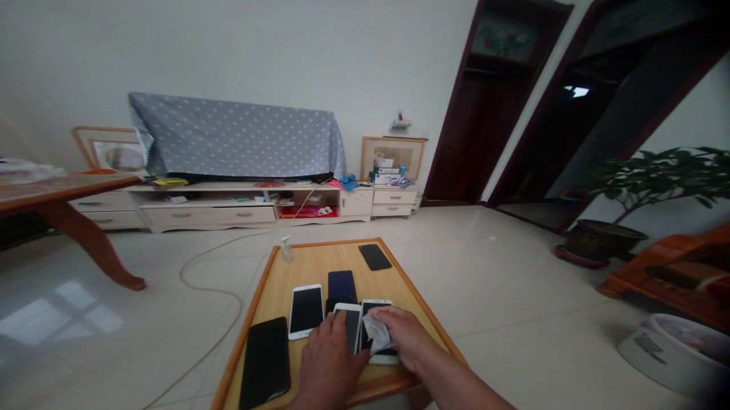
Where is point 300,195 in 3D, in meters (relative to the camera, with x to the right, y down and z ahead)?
(-0.719, -0.219, 1.966)

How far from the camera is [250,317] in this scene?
428mm

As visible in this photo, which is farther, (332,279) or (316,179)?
(316,179)

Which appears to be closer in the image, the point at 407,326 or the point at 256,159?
the point at 407,326

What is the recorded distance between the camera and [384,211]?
191.6cm

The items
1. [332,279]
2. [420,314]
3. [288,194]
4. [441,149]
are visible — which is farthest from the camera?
[441,149]

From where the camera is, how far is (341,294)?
487 mm

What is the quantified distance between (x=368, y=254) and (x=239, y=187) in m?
1.500

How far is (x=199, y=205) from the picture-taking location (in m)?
1.607

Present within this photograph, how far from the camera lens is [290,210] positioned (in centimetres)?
190.6

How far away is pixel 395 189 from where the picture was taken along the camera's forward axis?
5.906ft

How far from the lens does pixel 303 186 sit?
1.684m

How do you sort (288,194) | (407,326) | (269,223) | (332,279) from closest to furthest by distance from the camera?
(407,326), (332,279), (269,223), (288,194)

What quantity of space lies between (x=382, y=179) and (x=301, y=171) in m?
0.775

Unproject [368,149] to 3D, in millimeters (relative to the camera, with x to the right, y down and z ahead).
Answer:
(23, -833, 1882)

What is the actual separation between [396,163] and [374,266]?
5.606 feet

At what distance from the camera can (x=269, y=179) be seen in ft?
5.668

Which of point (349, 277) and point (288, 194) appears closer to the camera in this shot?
point (349, 277)

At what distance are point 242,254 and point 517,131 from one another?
3.296 m

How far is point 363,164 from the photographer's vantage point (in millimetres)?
1971

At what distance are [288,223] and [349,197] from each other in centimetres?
67.9

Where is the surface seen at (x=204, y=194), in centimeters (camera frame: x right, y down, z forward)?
(-140.0, -17.9, 157.1)

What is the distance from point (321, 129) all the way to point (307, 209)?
1.019m
